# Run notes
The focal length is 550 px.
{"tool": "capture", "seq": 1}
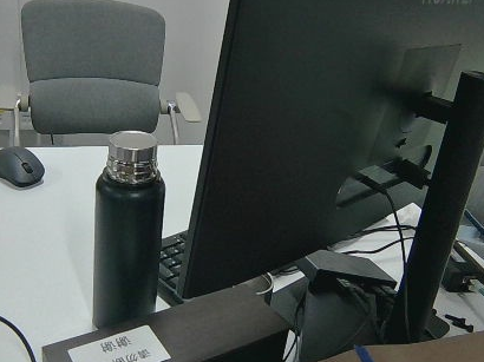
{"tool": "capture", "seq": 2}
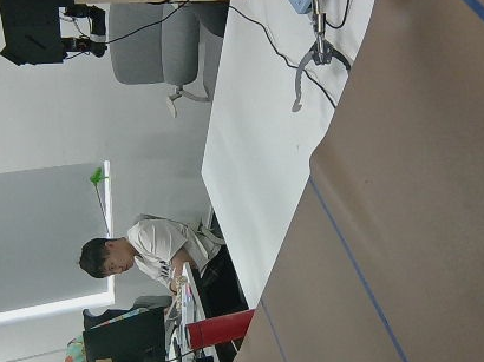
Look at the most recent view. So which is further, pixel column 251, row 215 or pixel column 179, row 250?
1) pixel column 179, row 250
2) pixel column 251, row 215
1
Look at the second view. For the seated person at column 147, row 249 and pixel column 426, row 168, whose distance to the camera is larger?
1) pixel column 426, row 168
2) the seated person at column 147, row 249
2
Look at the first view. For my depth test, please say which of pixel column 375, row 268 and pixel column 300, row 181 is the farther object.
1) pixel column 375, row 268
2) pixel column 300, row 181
1
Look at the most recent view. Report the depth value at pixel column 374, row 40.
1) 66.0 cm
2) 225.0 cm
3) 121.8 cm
1
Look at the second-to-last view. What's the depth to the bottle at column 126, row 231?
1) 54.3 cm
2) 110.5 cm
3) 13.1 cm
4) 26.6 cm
1
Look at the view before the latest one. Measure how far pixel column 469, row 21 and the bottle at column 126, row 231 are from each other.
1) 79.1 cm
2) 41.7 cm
2
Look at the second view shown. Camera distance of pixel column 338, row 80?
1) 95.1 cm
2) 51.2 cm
1
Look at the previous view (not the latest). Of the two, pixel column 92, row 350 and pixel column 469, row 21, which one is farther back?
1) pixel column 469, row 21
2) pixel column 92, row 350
1
